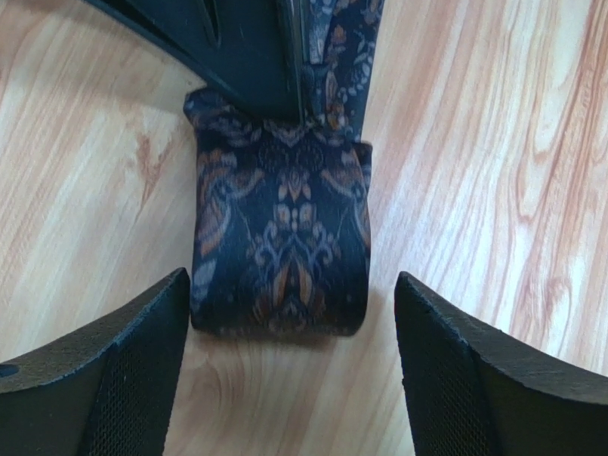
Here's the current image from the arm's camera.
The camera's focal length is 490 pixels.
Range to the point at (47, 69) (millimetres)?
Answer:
That's 166 millimetres.
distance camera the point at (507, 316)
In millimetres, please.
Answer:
About 167 millimetres from the camera.
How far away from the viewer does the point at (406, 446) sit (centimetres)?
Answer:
Close to 15.6 centimetres.
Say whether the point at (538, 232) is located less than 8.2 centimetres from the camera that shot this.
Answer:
No.
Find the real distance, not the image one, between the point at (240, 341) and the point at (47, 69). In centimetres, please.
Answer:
Roughly 11.5 centimetres.
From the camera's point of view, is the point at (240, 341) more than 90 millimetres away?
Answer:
Yes.
